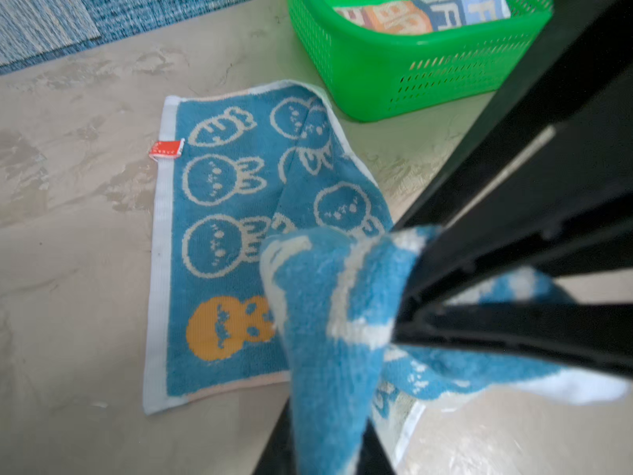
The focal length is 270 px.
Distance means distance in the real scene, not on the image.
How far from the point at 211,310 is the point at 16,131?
24.7 cm

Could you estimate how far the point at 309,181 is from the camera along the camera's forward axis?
0.236 m

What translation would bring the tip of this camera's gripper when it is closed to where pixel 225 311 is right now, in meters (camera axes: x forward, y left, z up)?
(0.095, 0.066, 0.000)

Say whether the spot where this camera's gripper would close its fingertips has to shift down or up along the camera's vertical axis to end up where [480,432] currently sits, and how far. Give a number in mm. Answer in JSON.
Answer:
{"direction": "down", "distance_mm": 69}

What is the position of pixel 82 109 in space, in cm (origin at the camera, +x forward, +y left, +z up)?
(26.1, 22.6, 11.7)

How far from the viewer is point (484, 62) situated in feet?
0.792

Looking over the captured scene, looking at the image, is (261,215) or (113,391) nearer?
(113,391)

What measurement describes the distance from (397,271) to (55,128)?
13.20 inches

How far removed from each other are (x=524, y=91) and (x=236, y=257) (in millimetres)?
191

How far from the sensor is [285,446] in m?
0.068

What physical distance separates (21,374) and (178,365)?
9.1 cm

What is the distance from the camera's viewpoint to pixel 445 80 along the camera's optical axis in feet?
0.806

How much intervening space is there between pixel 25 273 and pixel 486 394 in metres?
0.329

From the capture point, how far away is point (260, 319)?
0.620 ft

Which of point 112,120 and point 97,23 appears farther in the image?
point 97,23

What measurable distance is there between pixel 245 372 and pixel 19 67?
15.96 inches

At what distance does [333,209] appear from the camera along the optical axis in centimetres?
22.3

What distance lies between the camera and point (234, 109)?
272 millimetres

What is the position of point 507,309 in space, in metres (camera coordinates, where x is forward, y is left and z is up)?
(0.063, -0.046, -0.016)

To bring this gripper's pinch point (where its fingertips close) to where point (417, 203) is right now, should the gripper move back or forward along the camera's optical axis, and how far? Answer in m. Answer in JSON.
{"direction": "back", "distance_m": 0.023}

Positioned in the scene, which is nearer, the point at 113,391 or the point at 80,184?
the point at 113,391

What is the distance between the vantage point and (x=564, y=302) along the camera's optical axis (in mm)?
61

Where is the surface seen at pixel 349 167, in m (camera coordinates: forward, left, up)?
(0.237, -0.030, 0.059)

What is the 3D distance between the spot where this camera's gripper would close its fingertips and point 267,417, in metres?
0.096

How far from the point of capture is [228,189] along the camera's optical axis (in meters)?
0.232

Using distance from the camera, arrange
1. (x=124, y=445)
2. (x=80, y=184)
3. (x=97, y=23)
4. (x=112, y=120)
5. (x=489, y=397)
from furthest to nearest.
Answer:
(x=97, y=23), (x=112, y=120), (x=80, y=184), (x=489, y=397), (x=124, y=445)

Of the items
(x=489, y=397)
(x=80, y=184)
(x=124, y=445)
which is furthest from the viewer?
(x=80, y=184)
